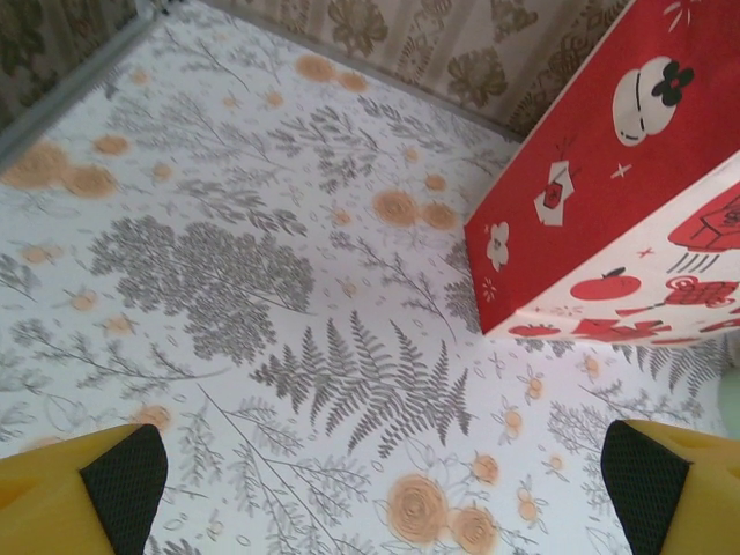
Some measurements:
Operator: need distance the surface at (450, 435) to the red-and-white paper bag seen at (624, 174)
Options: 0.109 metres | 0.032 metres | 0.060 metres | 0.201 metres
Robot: 0.201 metres
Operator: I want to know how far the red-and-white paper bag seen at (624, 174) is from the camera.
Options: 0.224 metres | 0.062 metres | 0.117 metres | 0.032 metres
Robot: 0.224 metres
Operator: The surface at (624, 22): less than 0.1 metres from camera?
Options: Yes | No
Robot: No
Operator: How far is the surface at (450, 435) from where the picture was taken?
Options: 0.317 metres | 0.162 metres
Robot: 0.317 metres
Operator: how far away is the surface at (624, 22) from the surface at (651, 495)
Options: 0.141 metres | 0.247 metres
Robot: 0.247 metres
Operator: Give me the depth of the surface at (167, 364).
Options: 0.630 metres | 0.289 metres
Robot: 0.289 metres
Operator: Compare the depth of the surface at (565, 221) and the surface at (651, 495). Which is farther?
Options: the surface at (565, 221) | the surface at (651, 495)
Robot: the surface at (565, 221)
